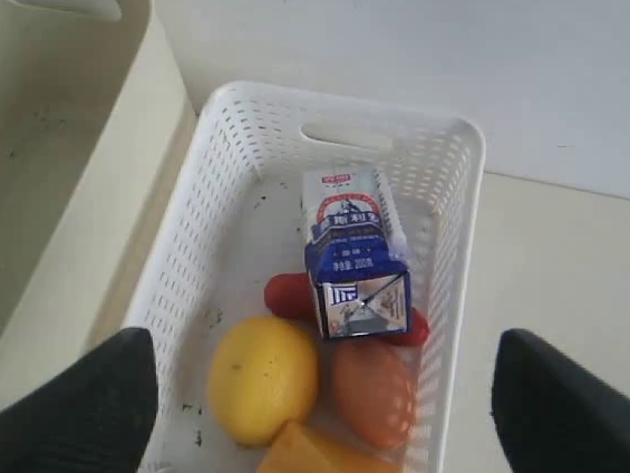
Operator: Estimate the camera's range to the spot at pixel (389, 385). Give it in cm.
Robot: About 27.7 cm.
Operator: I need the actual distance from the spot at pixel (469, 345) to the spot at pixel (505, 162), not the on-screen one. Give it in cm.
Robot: Estimated: 11.6 cm.
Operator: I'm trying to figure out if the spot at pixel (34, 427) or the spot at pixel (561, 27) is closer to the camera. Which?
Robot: Should be the spot at pixel (34, 427).
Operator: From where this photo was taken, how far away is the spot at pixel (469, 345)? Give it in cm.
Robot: About 31.9 cm.
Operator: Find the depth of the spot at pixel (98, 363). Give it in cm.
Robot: Roughly 9.8 cm from the viewpoint.
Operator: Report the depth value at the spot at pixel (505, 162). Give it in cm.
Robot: Somewhere near 34.4 cm.
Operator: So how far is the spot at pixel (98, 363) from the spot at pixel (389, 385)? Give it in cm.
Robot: roughly 20.1 cm
